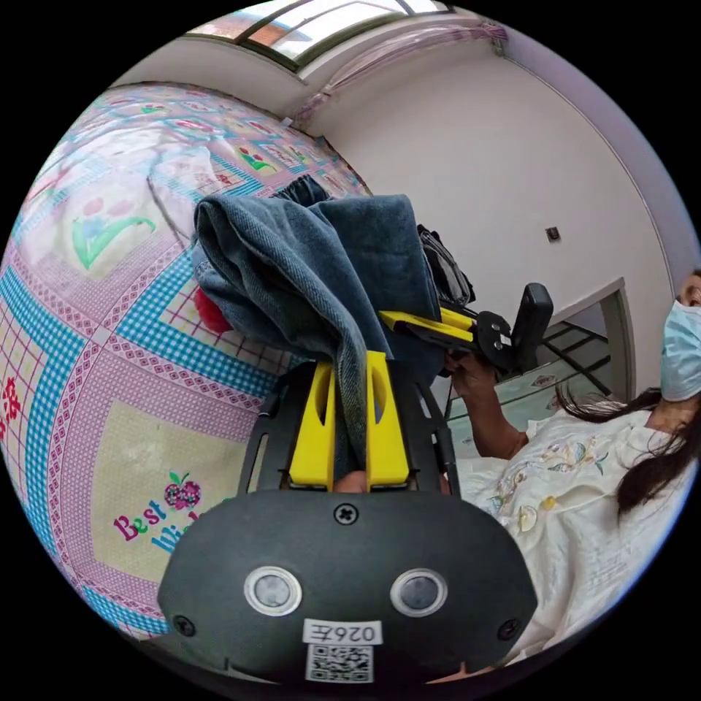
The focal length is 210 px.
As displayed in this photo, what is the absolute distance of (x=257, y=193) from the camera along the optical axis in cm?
35.6

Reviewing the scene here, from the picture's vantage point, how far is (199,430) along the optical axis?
0.16 m

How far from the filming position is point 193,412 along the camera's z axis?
158 mm

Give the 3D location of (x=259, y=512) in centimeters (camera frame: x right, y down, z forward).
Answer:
(-2.6, 4.4, 4.4)

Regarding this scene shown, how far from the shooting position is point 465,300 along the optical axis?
2.132ft

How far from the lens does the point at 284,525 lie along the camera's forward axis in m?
0.04

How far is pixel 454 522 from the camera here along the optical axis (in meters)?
0.04

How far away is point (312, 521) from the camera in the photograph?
0.143 feet

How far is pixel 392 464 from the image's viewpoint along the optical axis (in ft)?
0.21

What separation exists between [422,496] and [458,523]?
0.045 ft

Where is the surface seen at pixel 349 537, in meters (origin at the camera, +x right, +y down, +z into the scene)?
(-0.001, 0.046, 0.040)

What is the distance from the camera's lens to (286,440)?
2.84 inches

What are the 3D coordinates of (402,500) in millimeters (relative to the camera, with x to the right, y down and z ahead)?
(14, 40, 49)
